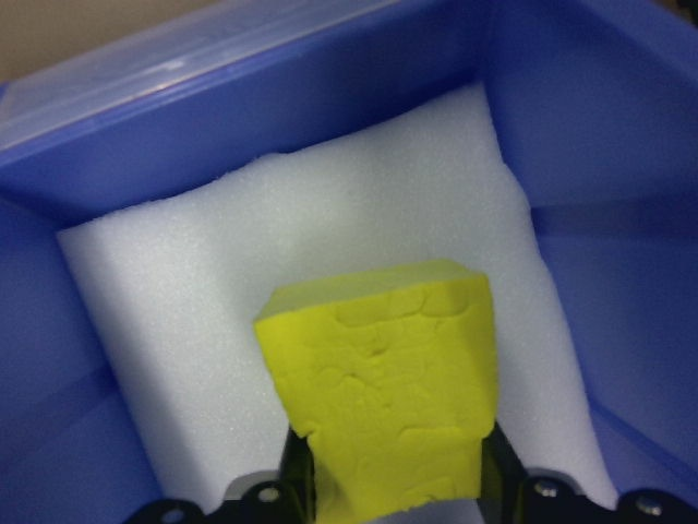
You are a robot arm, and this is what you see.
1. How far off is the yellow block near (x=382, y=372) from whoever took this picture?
It's about 0.135 meters away.
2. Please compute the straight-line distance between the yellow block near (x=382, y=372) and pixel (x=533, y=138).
~0.093 meters
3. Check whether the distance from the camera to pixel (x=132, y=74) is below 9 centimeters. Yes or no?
No
